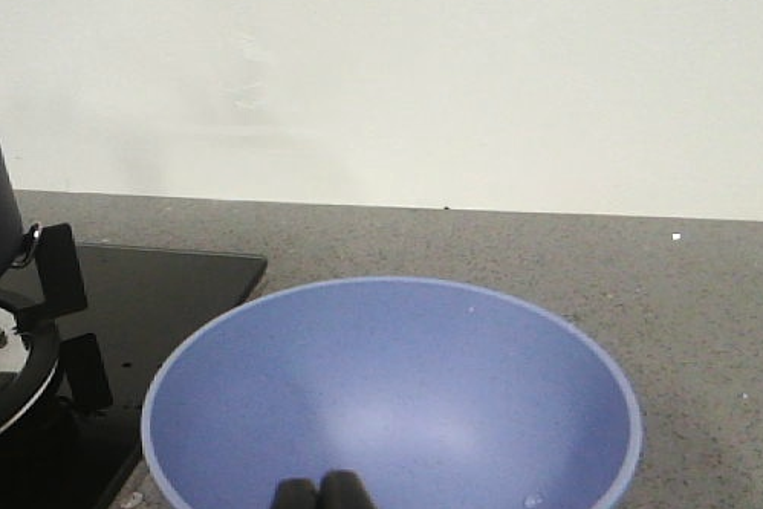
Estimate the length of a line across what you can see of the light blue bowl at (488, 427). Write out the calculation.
Real size ≈ 14.0 cm
Opposite edges: (148, 395), (626, 489)
Apparent size = √((626 − 148)² + (489 − 395)²) = 487 px
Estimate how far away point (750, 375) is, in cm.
35.2
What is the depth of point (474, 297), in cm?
27.9
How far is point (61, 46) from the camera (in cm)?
54.6
